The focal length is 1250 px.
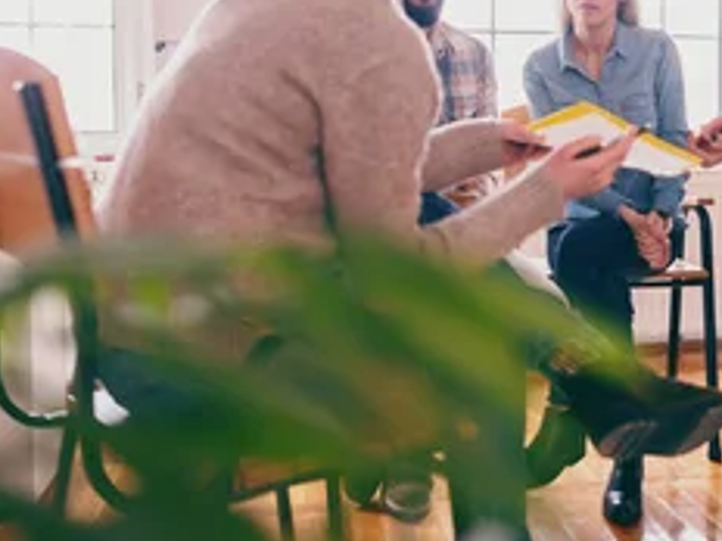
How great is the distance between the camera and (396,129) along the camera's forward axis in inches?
52.7

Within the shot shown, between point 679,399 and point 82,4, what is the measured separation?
11.5ft

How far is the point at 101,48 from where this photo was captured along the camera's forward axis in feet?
14.0

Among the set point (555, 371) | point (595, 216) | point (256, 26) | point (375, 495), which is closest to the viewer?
point (375, 495)

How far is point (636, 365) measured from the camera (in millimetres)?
271

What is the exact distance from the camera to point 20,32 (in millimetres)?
4213

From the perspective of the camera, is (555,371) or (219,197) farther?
(219,197)

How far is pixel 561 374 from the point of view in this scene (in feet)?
0.83

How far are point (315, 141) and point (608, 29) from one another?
1.76 meters

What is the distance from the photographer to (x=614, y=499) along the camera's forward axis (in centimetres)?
245

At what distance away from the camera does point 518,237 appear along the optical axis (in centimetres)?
140

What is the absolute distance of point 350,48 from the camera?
1.33m

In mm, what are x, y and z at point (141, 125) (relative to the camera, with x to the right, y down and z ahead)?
(-239, -160, 1424)

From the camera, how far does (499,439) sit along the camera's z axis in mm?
238

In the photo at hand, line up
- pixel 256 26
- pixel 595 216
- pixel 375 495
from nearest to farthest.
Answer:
1. pixel 375 495
2. pixel 256 26
3. pixel 595 216

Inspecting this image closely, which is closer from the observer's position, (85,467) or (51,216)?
(85,467)

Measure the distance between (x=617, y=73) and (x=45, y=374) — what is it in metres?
2.84

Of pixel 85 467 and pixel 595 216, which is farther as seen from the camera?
pixel 595 216

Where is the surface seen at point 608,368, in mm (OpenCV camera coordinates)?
(54, 21, 269)

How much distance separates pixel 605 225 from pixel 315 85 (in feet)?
5.05

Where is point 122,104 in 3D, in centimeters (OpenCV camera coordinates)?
(-77, -55, 424)

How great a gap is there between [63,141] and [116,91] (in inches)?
116

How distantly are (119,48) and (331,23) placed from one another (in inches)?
120
